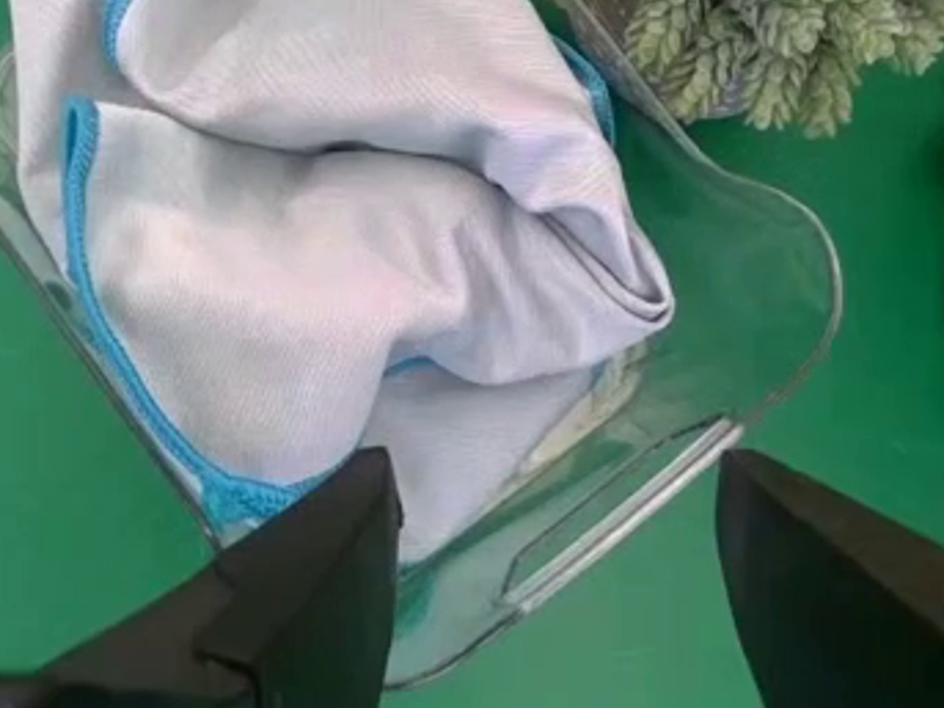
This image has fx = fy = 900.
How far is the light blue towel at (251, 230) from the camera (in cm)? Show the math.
Actual span ~ 14.7 cm
Opposite edges: (89, 346), (542, 23)
Apparent span = sqrt((542 - 89)**2 + (346 - 23)**2) = 556 px
Depth = focal length * actual span / apparent span = 900 * 14.7 / 556 = 23.8 cm
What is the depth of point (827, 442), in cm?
33.5
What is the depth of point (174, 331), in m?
0.218
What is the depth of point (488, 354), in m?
0.259
